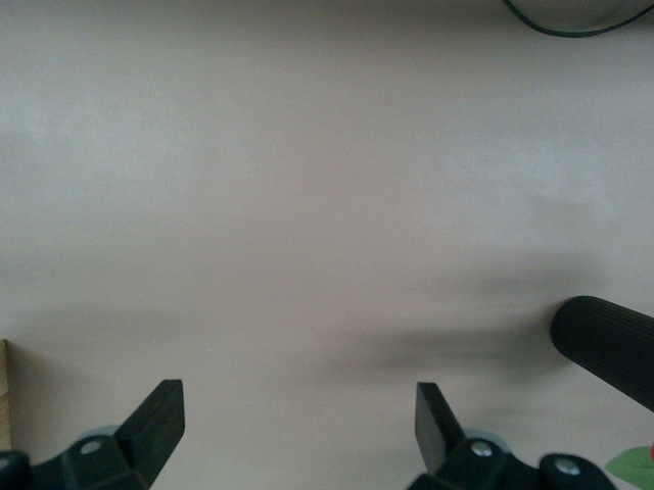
how far left or right do the fingers have to go to be in line with the black ribbed cylinder
Tell me briefly.
33.6 centimeters to the right, roughly.
Where along the depth axis is the black ribbed cylinder, counting from the camera? Answer in a sentence.
Its depth is about 45.5 centimeters.
